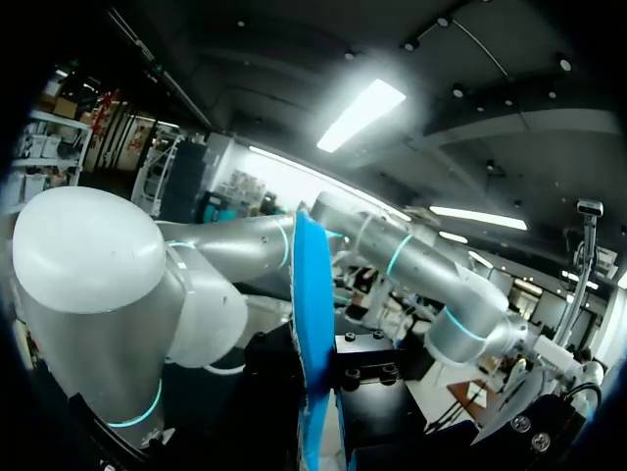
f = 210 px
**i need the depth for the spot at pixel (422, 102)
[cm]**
About 188.6 cm.

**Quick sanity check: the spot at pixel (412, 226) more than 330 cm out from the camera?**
Yes

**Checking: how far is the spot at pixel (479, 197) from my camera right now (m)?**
Roughly 3.025 m from the viewpoint.

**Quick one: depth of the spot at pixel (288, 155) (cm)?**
I'd estimate 447.3 cm.

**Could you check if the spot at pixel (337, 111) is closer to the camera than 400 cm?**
Yes

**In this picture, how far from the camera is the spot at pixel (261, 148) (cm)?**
Estimated at 442.5 cm.

